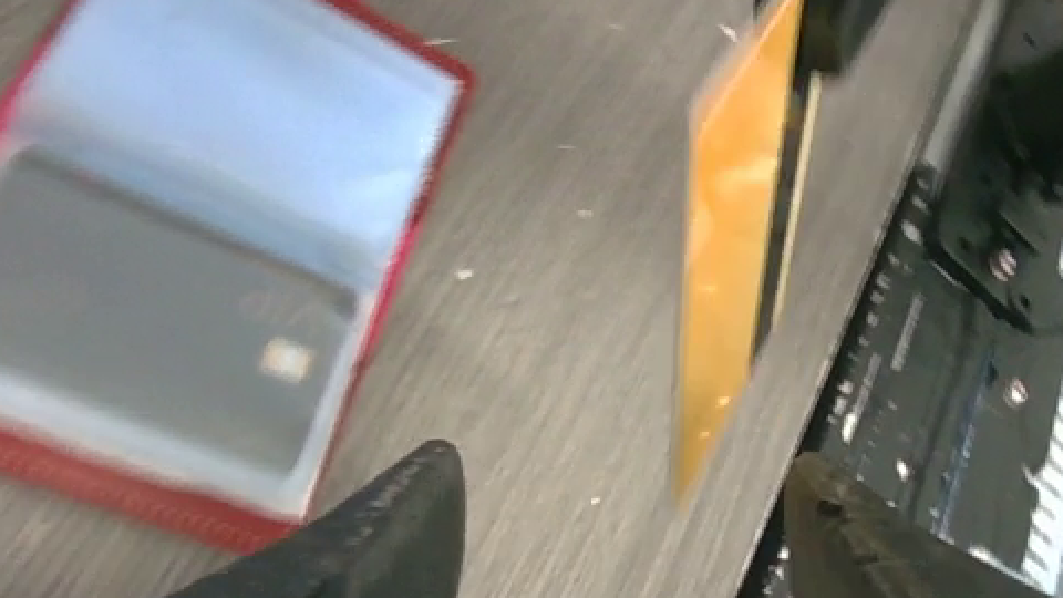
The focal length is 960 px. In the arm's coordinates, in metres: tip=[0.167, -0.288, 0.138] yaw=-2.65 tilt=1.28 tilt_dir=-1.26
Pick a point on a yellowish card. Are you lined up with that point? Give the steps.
Yellowish card: at (742, 193)
Spot straight below the gripper: (385, 561)
Error right in the image ≈ -0.005 m, after correcting for the viewing angle (in raw pixels, the point is right of the landing spot)
Error up in the image ≈ 0.027 m
Image right, in the arm's axes = (cos(yaw), sin(yaw)) = (cos(-2.65), sin(-2.65)) = (-0.882, -0.472)
Image up, in the arm's axes = (-sin(yaw), cos(yaw)) = (0.472, -0.882)
Move = error right · image right + error up · image up = -0.005 · (-0.882, -0.472) + 0.027 · (0.472, -0.882) = (0.017, -0.021) m
Target = tip + move = (0.167, -0.288) + (0.017, -0.021) = (0.184, -0.309) m
Distance to move = √(0.017² + (-0.021)²) = 0.027 m
Lined up (within 0.02 m)? 0.027 ≥ 0.02, so no
